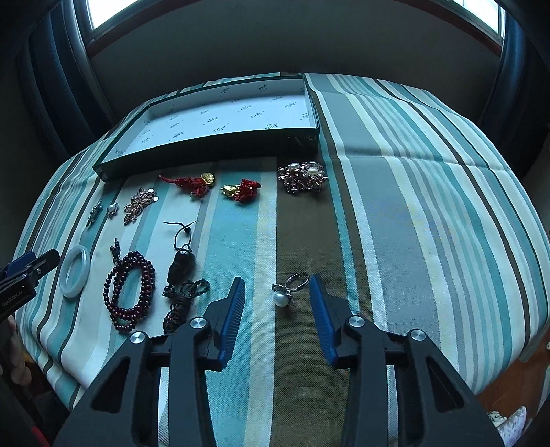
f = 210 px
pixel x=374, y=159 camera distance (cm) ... 21
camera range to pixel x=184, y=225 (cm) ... 18
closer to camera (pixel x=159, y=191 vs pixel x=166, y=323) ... pixel x=166, y=323
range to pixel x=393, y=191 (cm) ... 18
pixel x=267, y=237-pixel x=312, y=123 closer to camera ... pixel x=267, y=237
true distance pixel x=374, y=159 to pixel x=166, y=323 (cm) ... 25
